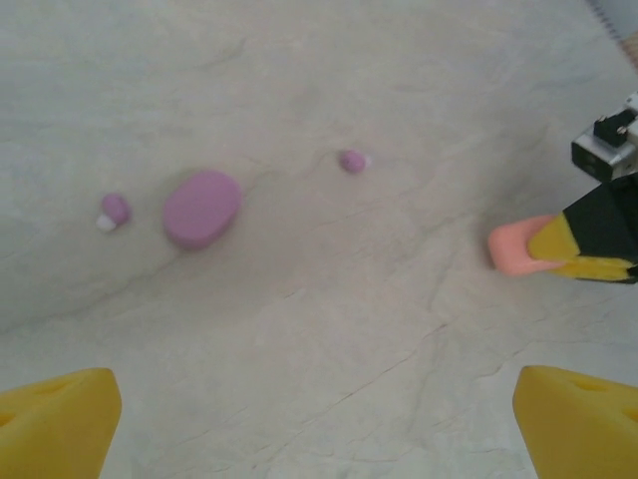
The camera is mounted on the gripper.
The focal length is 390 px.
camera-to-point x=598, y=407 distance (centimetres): 6.5
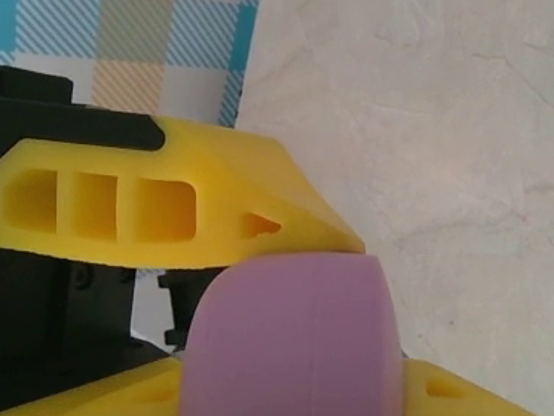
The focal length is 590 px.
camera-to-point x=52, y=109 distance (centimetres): 9.6
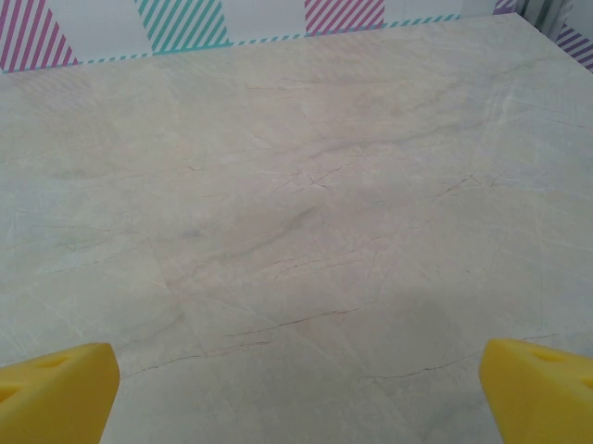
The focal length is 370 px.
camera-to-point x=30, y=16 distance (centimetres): 37.7
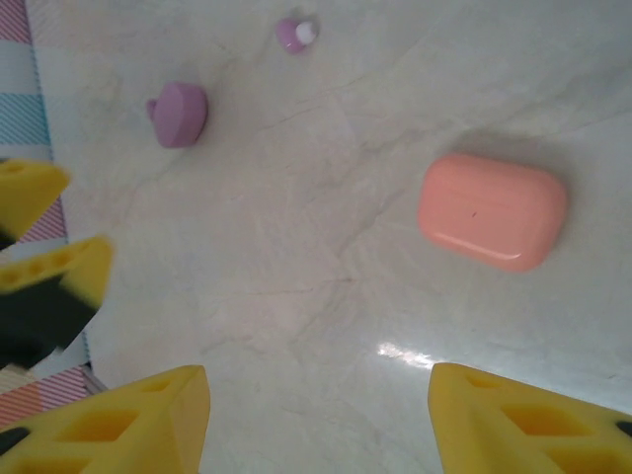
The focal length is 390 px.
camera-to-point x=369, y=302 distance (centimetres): 24.0
